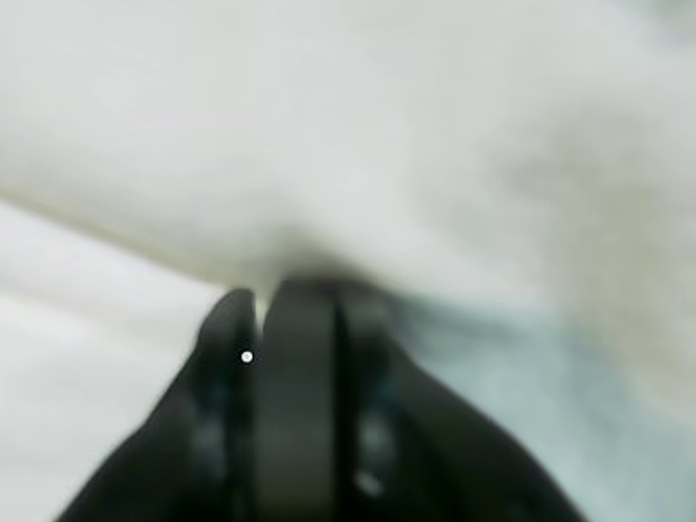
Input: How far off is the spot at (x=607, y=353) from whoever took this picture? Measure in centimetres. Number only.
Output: 12.6
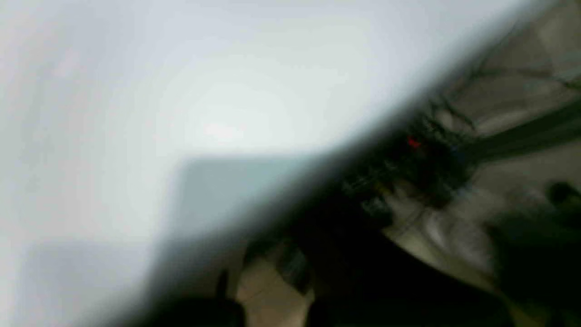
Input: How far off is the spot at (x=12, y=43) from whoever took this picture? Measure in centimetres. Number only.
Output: 5.2
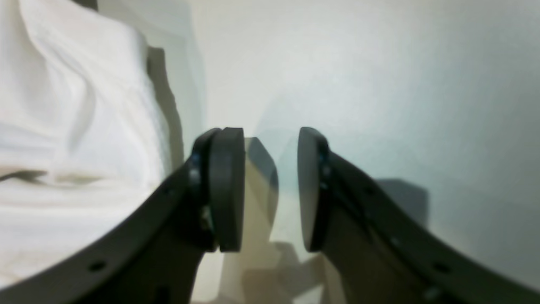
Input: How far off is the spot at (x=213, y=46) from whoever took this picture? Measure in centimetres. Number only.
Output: 14.6
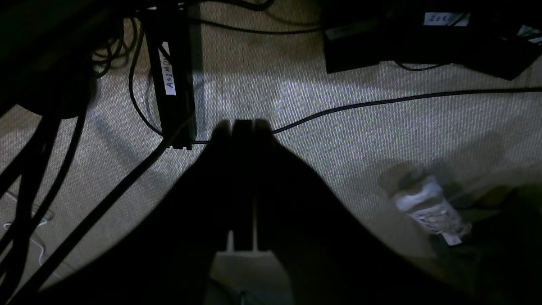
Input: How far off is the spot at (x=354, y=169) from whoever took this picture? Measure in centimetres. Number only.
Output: 75.3
